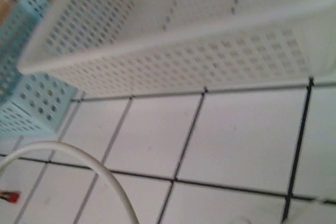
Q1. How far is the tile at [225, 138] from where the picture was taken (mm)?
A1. 281 mm.

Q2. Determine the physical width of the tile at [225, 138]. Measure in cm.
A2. 9.4 cm.

